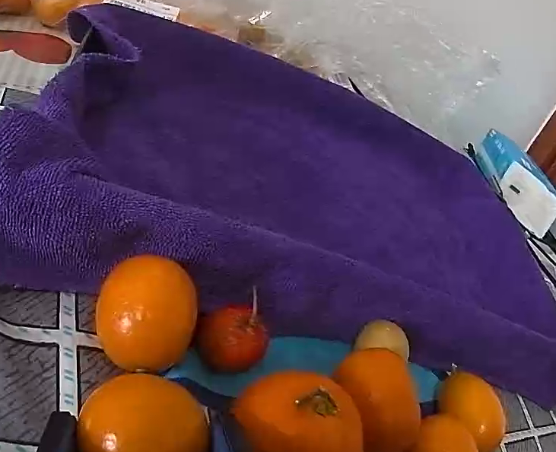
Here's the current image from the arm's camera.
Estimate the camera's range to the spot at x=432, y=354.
0.21 m.
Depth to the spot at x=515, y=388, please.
0.24 m.
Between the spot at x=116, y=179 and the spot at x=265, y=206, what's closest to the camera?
The spot at x=116, y=179.
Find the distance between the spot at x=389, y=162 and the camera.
0.37 m.
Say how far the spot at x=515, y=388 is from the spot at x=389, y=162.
0.20 m.
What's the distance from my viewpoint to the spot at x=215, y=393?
0.14 m.
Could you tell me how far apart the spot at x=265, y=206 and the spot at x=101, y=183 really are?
0.11 m.
